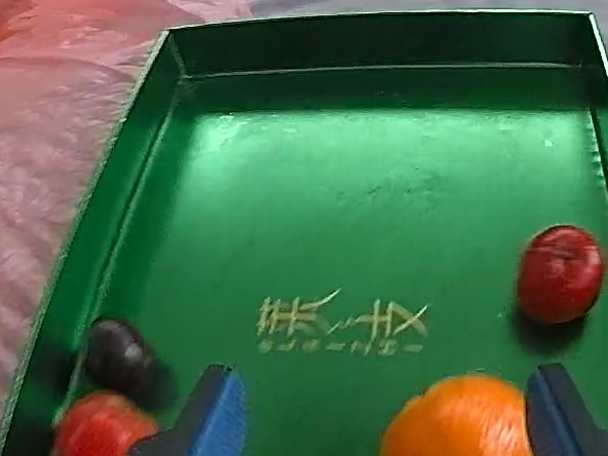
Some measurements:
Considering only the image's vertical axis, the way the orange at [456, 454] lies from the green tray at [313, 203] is down.
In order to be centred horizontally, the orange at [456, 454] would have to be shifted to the left.
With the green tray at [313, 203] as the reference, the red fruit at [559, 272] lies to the right in the picture.
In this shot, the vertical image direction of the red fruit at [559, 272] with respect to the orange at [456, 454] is up.
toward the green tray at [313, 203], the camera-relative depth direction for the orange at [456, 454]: farther
